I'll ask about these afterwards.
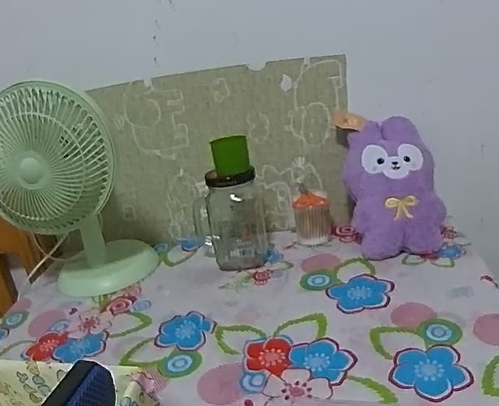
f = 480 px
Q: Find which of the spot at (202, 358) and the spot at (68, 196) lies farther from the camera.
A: the spot at (68, 196)
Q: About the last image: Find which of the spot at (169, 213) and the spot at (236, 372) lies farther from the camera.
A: the spot at (169, 213)
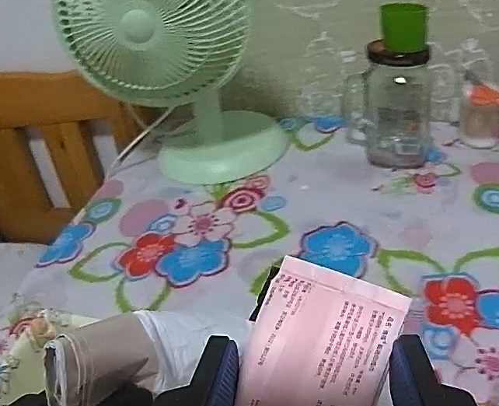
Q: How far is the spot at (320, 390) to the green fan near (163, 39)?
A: 39.8cm
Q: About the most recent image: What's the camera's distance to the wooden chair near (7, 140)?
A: 84.7cm
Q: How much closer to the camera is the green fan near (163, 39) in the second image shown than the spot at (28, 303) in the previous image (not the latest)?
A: 25.1cm
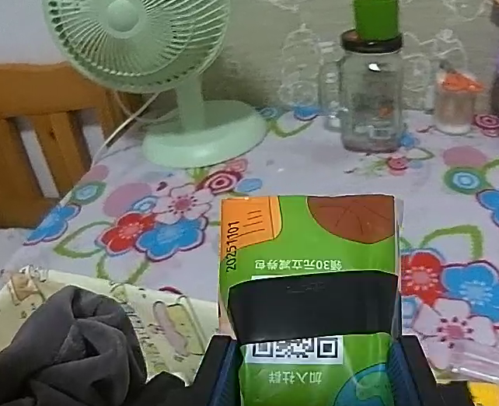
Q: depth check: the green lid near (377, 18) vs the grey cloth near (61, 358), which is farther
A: the green lid
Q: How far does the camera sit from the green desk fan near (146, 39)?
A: 47.0cm
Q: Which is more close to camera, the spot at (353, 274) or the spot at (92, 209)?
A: the spot at (353, 274)
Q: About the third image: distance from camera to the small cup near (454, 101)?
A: 55.6cm
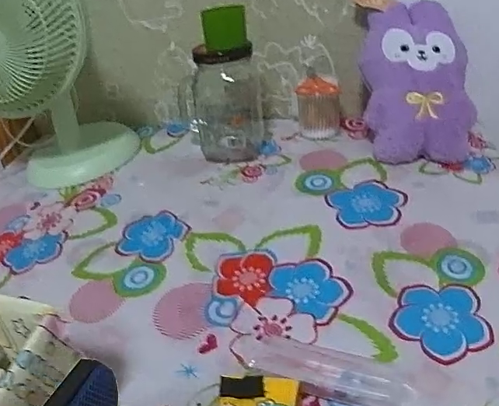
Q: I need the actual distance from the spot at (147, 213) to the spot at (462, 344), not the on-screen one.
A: 34.6cm
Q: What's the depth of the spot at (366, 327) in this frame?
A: 34.1cm
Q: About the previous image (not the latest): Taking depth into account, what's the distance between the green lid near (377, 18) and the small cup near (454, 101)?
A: 15.8cm
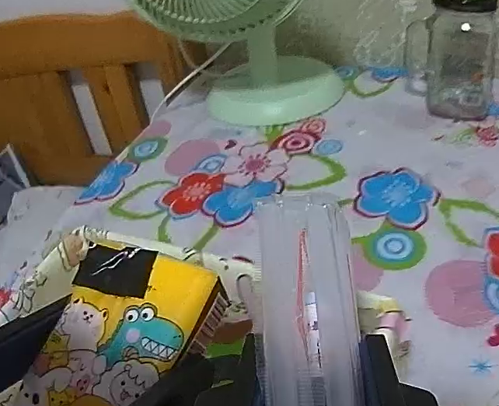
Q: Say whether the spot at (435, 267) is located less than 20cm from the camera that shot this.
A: no
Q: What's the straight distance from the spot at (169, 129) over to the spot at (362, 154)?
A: 24.1cm
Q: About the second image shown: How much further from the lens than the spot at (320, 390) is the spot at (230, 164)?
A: 46.6cm
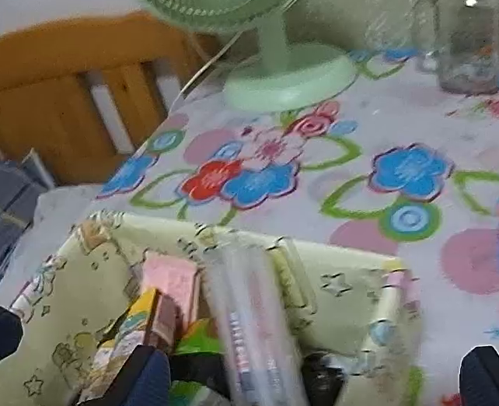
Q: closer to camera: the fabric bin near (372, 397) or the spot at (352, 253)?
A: the fabric bin near (372, 397)
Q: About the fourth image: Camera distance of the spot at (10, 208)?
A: 57.2cm
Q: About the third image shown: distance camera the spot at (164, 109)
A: 76.5cm
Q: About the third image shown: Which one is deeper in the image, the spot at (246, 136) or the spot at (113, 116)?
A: the spot at (113, 116)
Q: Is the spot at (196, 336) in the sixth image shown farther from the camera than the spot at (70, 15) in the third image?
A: no
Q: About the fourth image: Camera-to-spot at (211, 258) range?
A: 43.7cm
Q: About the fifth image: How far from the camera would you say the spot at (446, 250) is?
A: 34.5cm
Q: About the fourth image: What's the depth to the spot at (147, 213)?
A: 51.6cm
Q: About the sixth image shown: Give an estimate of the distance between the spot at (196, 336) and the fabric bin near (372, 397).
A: 10.4cm
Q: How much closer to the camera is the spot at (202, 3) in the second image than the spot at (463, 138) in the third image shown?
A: 15.2cm
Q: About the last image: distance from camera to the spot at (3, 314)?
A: 15.9cm
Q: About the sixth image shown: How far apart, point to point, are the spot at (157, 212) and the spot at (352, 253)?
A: 27.6cm
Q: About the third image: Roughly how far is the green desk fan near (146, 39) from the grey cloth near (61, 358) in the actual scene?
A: 42.0cm
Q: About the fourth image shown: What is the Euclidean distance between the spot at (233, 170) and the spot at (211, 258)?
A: 16.5cm
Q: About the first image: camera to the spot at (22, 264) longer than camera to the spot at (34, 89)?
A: yes
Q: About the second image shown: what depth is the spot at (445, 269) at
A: 39.6cm
